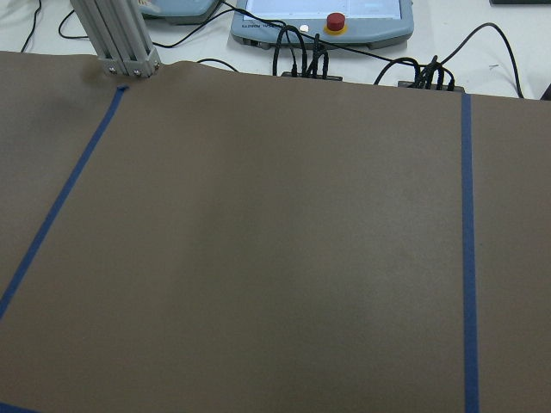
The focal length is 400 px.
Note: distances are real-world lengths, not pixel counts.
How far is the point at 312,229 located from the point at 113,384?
0.210 meters

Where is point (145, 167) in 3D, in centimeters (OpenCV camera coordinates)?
(-13.9, -4.0, 42.5)

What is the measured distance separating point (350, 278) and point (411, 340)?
0.068m

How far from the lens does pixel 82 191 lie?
0.414 metres

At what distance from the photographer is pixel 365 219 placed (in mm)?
374

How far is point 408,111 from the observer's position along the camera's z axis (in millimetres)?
439

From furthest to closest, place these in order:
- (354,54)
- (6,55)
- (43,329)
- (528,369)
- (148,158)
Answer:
(354,54) > (6,55) > (148,158) > (43,329) > (528,369)

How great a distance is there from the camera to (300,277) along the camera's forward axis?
34.9cm

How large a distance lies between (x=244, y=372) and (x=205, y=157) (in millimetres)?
221

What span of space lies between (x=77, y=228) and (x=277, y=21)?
46.2 centimetres

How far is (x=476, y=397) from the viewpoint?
292 mm

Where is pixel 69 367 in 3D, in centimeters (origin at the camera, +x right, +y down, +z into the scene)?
(-16.8, 13.2, 32.2)

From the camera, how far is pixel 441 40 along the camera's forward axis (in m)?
0.650

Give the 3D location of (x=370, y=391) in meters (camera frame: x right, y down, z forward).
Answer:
(0.071, 0.140, 0.298)

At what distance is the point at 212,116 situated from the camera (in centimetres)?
45.6

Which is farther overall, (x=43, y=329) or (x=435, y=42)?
(x=435, y=42)

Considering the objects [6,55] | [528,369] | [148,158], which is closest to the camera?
[528,369]

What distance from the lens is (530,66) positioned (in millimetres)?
606

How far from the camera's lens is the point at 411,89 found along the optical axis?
1.498 feet

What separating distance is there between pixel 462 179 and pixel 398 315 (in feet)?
0.512

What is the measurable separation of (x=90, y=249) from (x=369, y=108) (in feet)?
1.066

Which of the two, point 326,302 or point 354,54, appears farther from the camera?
point 354,54

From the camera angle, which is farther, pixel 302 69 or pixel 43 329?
pixel 302 69
